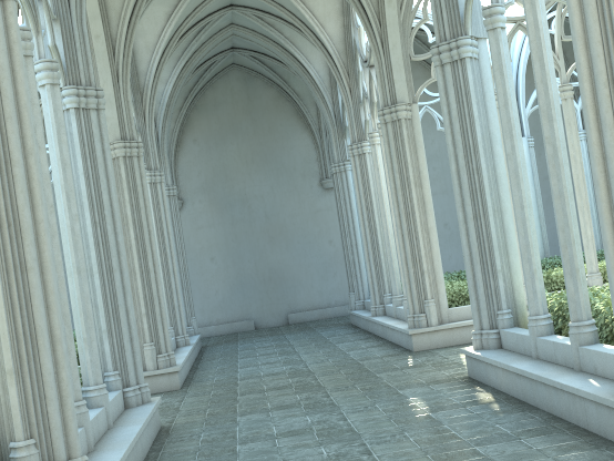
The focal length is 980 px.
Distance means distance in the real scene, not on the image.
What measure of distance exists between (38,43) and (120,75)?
244 inches

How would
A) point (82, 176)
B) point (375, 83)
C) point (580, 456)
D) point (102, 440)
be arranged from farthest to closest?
point (375, 83)
point (82, 176)
point (102, 440)
point (580, 456)

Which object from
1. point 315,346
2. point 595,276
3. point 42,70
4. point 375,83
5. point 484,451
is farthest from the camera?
point 315,346

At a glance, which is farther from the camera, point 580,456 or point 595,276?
point 595,276

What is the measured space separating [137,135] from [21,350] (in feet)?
45.2

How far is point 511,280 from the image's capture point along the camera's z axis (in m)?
11.7

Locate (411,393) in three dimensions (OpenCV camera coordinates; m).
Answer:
(1.23, 1.91, 11.42)

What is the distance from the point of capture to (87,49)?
457 inches

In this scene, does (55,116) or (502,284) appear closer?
(55,116)

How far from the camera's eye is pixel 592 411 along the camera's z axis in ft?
25.5

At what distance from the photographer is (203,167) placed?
1136 inches

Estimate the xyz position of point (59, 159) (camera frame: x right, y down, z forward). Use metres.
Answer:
(-2.44, -0.70, 9.82)

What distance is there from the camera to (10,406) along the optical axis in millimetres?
6582

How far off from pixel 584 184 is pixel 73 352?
35.2 ft

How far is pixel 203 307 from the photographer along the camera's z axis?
28693 mm

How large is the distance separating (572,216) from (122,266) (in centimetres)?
529

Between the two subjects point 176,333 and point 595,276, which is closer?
point 595,276

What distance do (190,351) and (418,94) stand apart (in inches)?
262

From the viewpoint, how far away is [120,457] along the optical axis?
800 cm

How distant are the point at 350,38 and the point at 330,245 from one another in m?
9.58

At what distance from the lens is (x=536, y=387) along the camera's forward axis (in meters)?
9.24

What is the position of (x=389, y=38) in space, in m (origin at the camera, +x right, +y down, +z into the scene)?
(1.37, -3.17, 16.26)

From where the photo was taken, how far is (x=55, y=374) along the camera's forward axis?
687 cm
